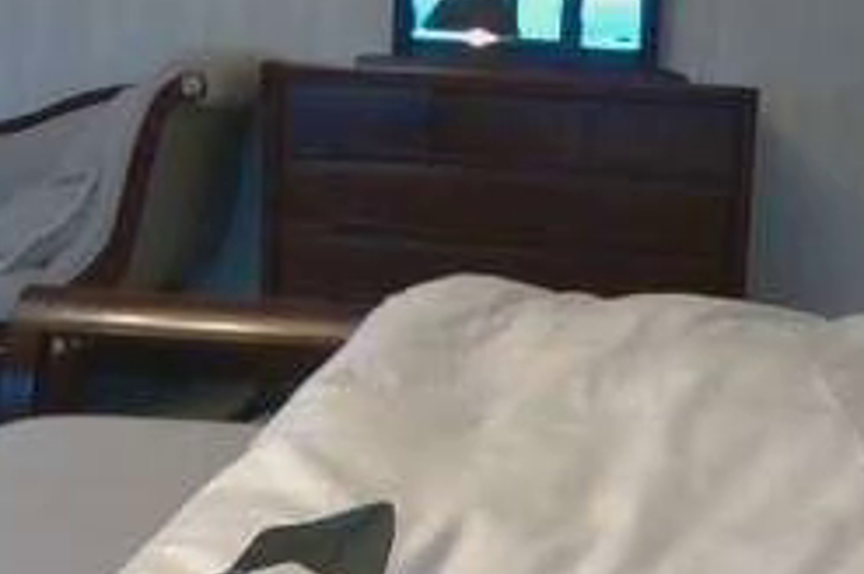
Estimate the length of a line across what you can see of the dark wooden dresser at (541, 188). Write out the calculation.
Real size: about 113.2 cm
Edges: (265, 182), (751, 194)
Apparent size = sqrt((751 - 265)^2 + (194 - 182)^2) = 486 px
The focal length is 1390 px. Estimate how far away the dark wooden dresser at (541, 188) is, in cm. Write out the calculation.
Distance from the camera = focal length * real size / apparent size = 1390 * 113.2 / 486 = 323.8 cm
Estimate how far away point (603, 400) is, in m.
1.245
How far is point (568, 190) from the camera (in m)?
3.228
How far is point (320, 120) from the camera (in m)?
3.197
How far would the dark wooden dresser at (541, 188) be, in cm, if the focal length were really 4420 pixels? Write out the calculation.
Distance from the camera = focal length * real size / apparent size = 4420 * 113.2 / 486 = 1029.5 cm
